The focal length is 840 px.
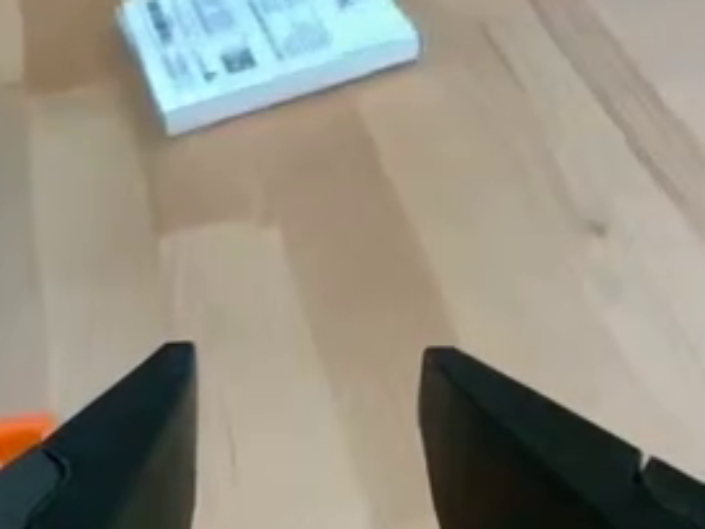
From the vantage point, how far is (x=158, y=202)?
32.9cm

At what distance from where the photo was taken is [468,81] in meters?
0.371

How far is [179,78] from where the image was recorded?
13.82 inches

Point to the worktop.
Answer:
(621,233)

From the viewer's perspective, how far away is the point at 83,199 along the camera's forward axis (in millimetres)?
330

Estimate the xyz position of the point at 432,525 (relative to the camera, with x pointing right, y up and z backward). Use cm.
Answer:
(2.2, -7.6, -25.4)

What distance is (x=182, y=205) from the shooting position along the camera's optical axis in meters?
0.328

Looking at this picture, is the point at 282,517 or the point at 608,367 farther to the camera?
the point at 608,367

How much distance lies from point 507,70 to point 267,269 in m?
0.145

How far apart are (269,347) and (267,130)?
106mm

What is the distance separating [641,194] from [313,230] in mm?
122

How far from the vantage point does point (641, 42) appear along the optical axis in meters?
0.384

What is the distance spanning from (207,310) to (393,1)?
193mm

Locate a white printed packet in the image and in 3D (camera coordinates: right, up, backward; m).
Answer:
(264,34), at (-0.040, 0.102, -0.367)

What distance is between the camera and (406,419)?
0.902 feet

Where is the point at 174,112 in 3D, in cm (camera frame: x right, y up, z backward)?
(-7.5, 6.4, -34.2)

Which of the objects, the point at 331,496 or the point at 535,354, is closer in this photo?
the point at 331,496

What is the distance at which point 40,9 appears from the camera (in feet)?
1.339
